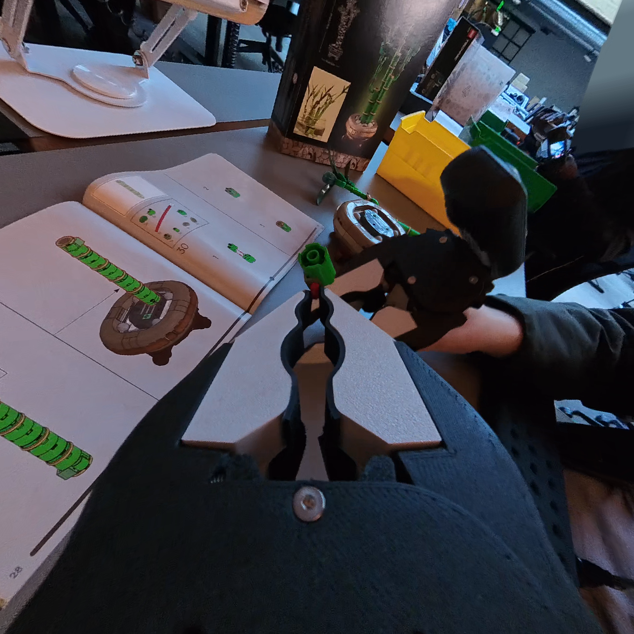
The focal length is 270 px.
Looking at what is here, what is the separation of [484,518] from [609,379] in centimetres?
38.5

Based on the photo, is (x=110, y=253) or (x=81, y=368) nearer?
(x=81, y=368)

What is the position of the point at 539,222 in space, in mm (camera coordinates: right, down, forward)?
(791, -337, 956)

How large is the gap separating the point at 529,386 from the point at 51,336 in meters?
0.476

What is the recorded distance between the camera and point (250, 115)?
46.8 cm

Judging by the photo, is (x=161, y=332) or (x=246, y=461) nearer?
(x=246, y=461)

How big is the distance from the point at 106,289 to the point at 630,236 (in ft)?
4.453

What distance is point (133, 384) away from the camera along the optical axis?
17.8 centimetres

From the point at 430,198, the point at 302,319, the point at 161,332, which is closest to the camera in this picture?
the point at 302,319

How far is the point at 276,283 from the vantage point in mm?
265

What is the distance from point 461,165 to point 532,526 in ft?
0.496

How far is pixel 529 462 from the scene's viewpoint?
266mm

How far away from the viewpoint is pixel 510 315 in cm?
27.3

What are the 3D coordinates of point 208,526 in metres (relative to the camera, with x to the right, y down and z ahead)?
(-0.019, 0.037, 0.047)

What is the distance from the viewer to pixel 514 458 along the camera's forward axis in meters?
0.260

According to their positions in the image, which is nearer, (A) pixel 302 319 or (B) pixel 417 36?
(A) pixel 302 319

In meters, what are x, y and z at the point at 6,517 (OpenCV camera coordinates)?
(-0.147, 0.095, 0.127)

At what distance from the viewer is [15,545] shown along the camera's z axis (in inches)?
4.89

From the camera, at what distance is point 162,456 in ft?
0.203

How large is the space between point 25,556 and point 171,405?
137mm

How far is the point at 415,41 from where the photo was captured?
38.1cm

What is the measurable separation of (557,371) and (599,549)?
0.591 ft

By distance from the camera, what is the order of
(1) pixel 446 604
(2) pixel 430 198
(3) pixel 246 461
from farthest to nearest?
(2) pixel 430 198 > (3) pixel 246 461 > (1) pixel 446 604
